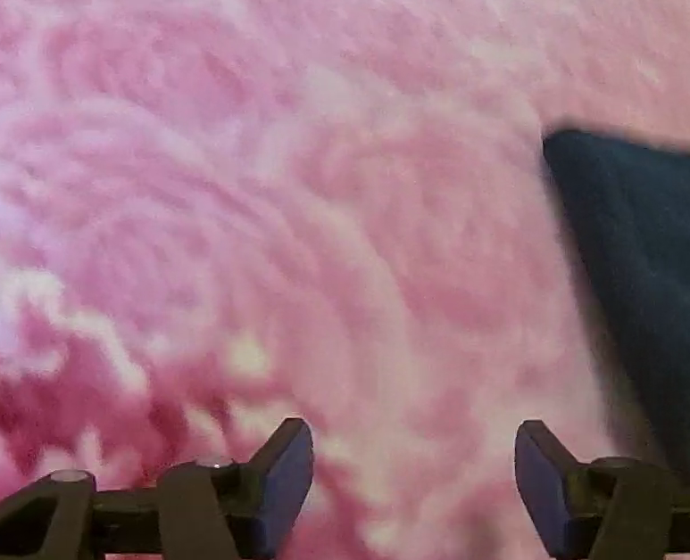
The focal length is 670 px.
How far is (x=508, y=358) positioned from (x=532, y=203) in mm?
85

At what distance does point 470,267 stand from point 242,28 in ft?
0.570

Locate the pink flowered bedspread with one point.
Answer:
(221, 81)

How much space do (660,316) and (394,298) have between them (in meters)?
0.097

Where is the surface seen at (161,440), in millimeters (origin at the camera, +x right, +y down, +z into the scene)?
(-50, 43, 172)

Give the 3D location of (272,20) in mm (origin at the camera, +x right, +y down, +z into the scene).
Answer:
(-40, -135, 329)

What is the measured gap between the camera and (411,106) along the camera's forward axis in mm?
300

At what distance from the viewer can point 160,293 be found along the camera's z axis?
202 mm

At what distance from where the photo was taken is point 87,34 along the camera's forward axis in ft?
0.930

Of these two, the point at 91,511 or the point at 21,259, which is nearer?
the point at 91,511

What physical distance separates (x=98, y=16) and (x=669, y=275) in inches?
11.26

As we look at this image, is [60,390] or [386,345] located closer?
[60,390]

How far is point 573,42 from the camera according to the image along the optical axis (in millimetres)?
402

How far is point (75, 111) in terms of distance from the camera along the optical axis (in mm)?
247

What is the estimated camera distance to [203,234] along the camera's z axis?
0.729 ft

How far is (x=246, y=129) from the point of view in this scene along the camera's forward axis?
10.36 inches

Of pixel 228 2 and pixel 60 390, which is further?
pixel 228 2

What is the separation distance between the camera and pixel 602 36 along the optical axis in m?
0.424
